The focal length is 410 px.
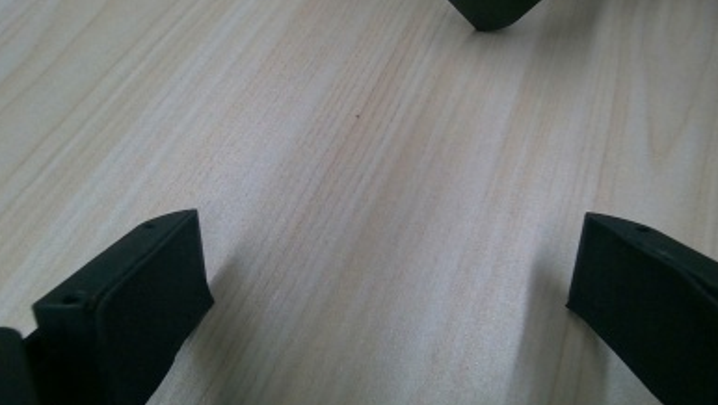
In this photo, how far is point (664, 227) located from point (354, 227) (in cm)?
8.4

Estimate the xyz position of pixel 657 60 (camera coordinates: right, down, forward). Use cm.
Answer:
(10.1, -4.8, 13.8)

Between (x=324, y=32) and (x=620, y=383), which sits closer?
(x=620, y=383)

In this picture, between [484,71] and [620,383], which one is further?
[484,71]

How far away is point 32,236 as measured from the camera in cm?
10.4

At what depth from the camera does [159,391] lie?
0.289ft

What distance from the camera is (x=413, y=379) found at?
9.1 centimetres

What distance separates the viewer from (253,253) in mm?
104

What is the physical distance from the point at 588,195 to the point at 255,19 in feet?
0.40

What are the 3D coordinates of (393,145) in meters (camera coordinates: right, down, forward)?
(0.010, -0.017, 0.120)

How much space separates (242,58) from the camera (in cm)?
13.4

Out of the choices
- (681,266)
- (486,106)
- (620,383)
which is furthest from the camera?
(486,106)

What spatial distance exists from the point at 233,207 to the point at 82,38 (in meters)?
0.09

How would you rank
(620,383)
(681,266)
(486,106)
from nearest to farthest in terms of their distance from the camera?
(681,266), (620,383), (486,106)

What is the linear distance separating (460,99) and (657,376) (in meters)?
0.09

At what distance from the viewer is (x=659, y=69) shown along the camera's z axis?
0.446ft

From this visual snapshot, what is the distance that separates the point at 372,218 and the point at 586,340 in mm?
60

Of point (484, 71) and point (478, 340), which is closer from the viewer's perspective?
point (478, 340)

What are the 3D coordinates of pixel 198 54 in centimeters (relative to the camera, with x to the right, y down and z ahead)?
(-5.4, -4.9, 13.4)

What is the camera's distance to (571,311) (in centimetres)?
9.9

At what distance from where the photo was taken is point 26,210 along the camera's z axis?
107 mm

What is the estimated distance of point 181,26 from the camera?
14.0cm

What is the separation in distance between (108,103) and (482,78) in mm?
119
